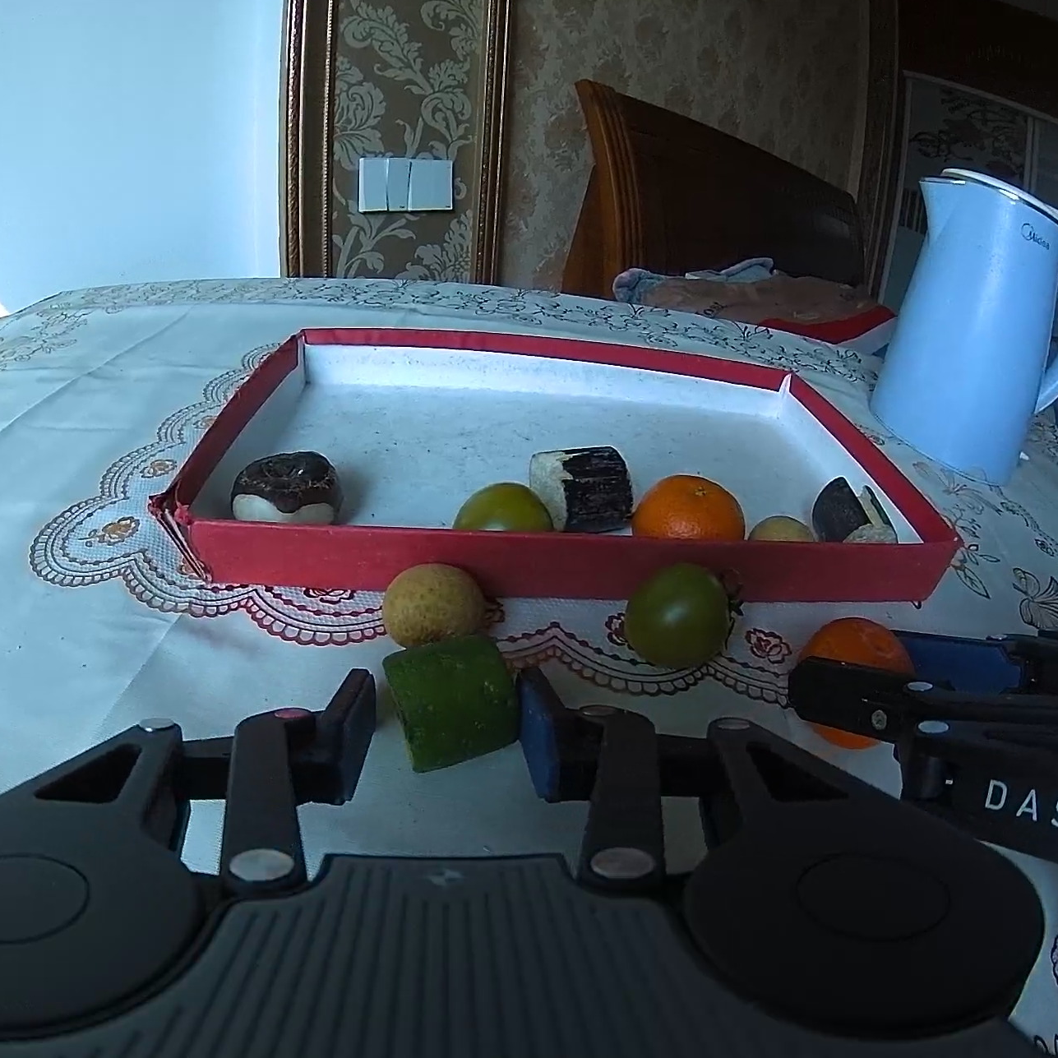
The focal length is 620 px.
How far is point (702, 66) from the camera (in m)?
1.141
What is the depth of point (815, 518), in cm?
24.4
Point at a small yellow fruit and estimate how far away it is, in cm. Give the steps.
Position in the image: (430, 603)
Edges: (382, 613), (481, 592)
Apparent size = sqrt((481 - 382)^2 + (613 - 592)^2) = 101 px
Real size: about 3.0 cm
Distance from the camera = focal length * real size / apparent size = 620 * 3.0 / 101 = 18.4 cm
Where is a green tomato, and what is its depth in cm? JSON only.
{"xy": [676, 618], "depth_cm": 17.7}
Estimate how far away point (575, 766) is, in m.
0.097
